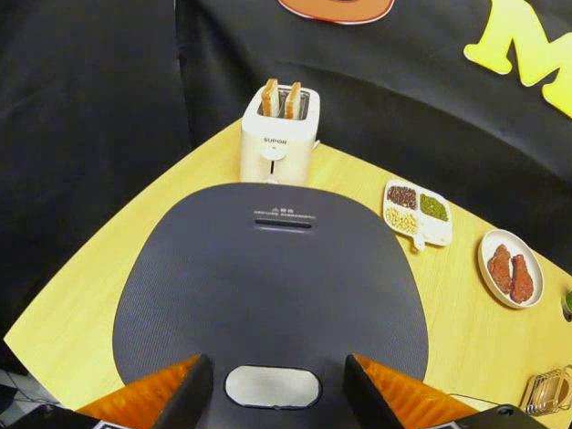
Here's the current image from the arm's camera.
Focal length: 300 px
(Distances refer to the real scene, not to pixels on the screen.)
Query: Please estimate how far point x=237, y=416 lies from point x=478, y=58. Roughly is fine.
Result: ~29 inches
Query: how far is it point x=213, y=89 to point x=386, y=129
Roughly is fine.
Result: ~19 inches
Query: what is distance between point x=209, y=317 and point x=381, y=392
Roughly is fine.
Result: ~5 inches
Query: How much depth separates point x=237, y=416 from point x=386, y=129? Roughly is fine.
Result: ~20 inches
